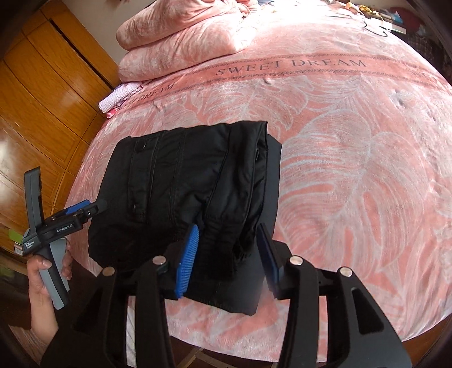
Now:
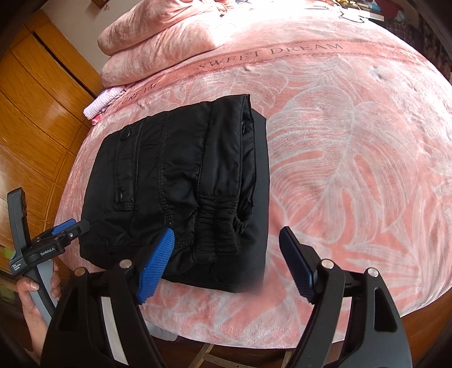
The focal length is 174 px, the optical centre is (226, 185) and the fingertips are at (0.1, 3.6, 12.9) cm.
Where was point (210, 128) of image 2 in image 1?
[227, 156]
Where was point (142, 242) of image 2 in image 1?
[151, 254]
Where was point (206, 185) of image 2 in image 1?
[215, 209]
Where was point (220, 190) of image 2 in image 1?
[227, 216]
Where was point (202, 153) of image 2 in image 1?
[216, 179]
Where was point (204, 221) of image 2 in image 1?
[208, 242]
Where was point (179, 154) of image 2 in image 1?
[194, 177]
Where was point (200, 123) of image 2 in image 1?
[218, 148]
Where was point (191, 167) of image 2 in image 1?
[204, 190]
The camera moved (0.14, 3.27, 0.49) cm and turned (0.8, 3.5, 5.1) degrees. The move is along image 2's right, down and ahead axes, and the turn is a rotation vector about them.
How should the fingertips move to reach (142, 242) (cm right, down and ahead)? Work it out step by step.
In image 1: (151, 254)
Lens distortion: too large to triangulate
Depth by eye ~ 16.6 cm
Right of the camera ~ -9.2 cm
Down from the camera ~ 6.2 cm
Offset = (right, down, depth) - fingertips = (-9.2, 6.2, 16.6) - (0.1, 3.6, 12.9) = (-9.3, 2.6, 3.7) cm
If I closed now, would that point be between the fingertips? no
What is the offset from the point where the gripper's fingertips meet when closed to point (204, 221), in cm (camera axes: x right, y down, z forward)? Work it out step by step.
In image 1: (208, 242)
Lens distortion: too large to triangulate
Depth by eye ~ 13.4 cm
Right of the camera = (x - centre x) * depth / focal length = (204 - 226) * 13.4 / 174 = -1.7 cm
Down from the camera = (y - centre y) * depth / focal length = (221 - 185) * 13.4 / 174 = 2.8 cm
Offset = (right, down, depth) - fingertips = (-1.7, 2.8, 13.4) - (0.1, 3.6, 12.9) = (-1.8, -0.8, 0.5) cm
If I closed now, would that point be between the fingertips? maybe
